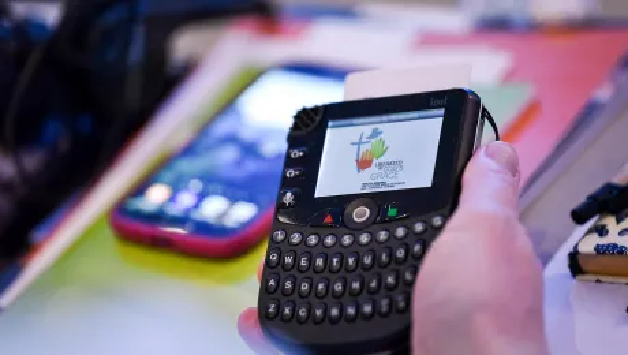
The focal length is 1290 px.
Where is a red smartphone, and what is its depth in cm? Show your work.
Pixel: (225, 169)
Endpoints: (154, 246), (326, 68)
Size in pixels = √((326 − 154)² + (246 − 68)²) = 248 px
Actual size ≈ 12.2 cm
Distance from the camera = focal length × actual size / size in pixels = 1290 × 12.2 / 248 = 63.5 cm
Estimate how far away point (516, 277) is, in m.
0.46
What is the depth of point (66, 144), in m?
0.70
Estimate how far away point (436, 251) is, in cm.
46.9
